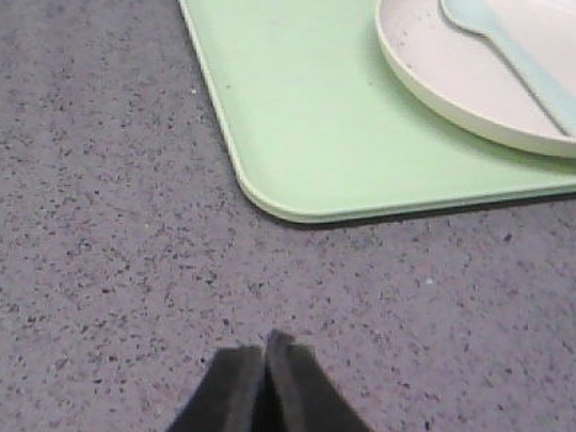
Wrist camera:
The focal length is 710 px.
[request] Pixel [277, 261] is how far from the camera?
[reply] approximately 32.4cm
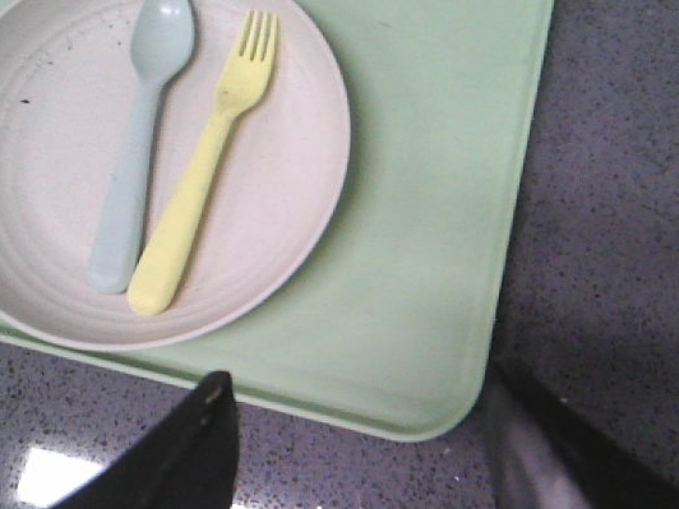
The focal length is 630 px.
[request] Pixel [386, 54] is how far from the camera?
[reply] approximately 32.9cm
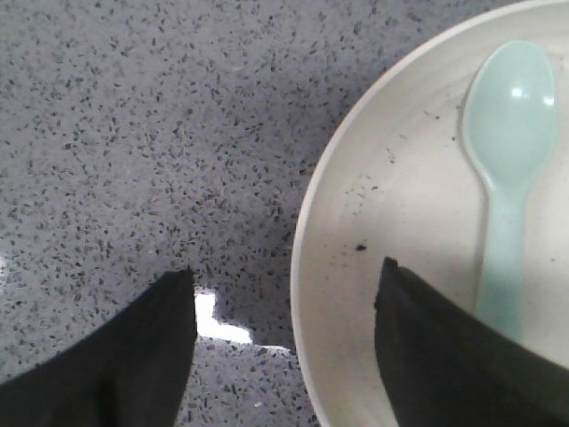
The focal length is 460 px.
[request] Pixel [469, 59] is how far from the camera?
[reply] approximately 17.0cm
